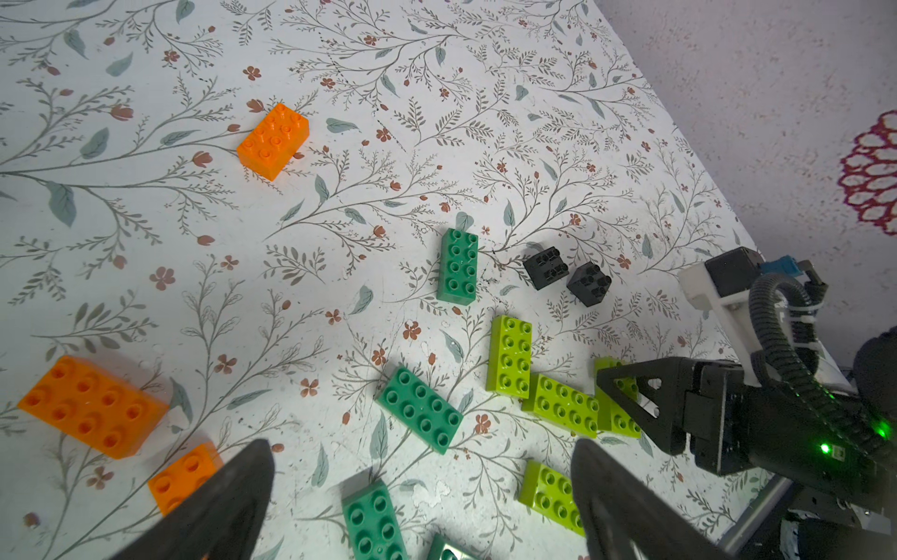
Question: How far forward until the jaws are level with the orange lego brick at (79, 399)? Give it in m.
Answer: 0.076

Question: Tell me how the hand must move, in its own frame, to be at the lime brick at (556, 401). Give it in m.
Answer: right by 0.113, down by 0.127, forward by 0.136

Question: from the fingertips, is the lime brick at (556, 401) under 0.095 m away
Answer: No

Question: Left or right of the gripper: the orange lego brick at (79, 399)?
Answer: left

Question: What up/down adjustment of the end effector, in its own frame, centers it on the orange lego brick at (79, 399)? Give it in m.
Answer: down by 0.060

